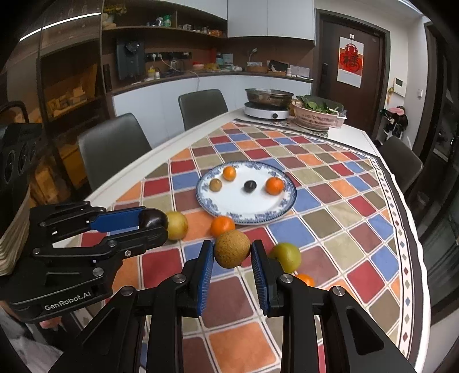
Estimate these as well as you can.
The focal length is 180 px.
Which is closest to the camera between the round tan fruit at pixel (231, 248) and the blue-and-white plate?
=> The round tan fruit.
width check, the round tan fruit at pixel (231, 248) vs 4 centimetres: is it wider
(Y/N)
=> N.
